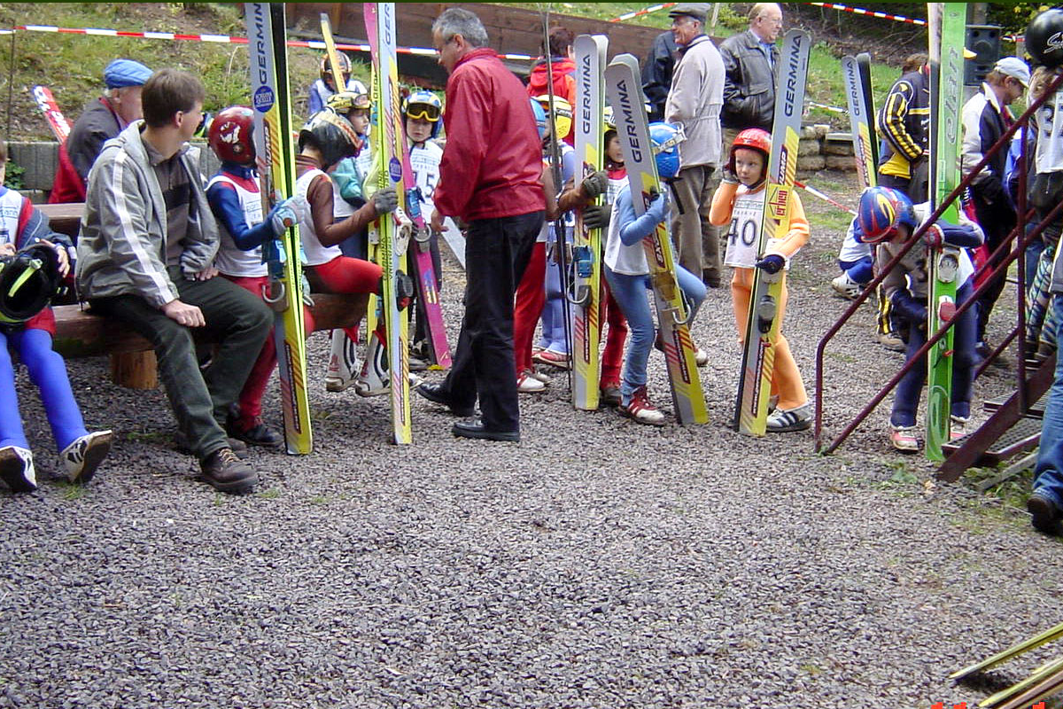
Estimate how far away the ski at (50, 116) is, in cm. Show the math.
Opposite edges: (35, 84), (65, 140)
Physical span ≈ 41.2 cm
Span in pixels = sqrt((65 - 35)^2 + (140 - 84)^2) = 64 px
Focal length ≈ 1160 px
Depth = focal length * physical span / span in pixels = 1160 * 41.2 / 64 = 746.8 cm
